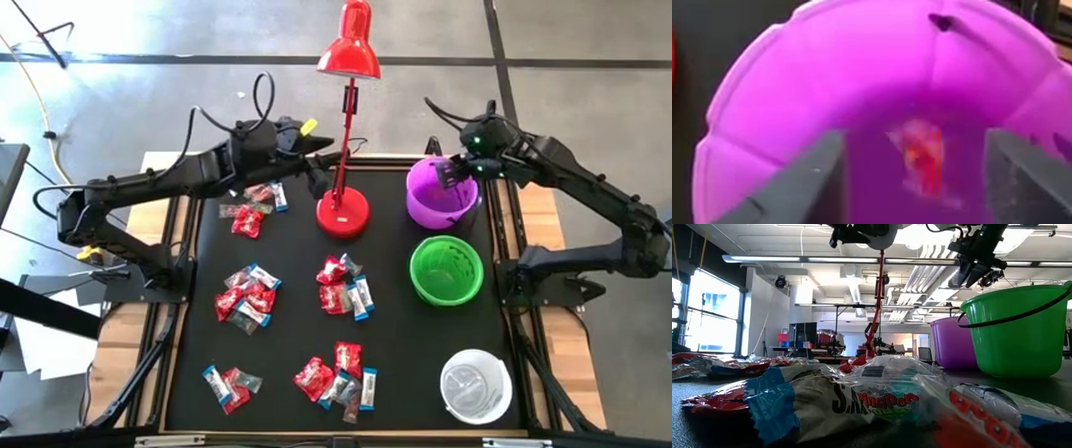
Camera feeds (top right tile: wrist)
(1) Quick one: is the red candy at (916,158) under 6 cm wide?
Solution: Yes
(2) Give an estimate of the overall length of the red candy at (916,158). (Unit: cm)
Solution: Approx. 4.8 cm
